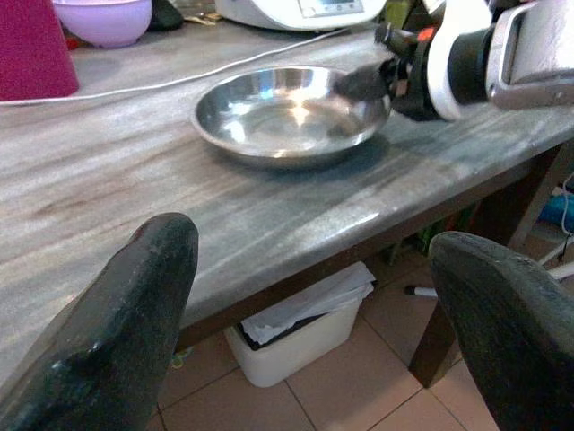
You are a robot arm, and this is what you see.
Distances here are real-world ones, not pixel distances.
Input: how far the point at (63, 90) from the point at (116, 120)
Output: 4.2 inches
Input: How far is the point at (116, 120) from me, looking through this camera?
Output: 13.0 inches
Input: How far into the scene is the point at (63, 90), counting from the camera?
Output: 15.1 inches
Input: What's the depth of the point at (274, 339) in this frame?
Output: 27.5 inches
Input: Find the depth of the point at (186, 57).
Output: 18.9 inches
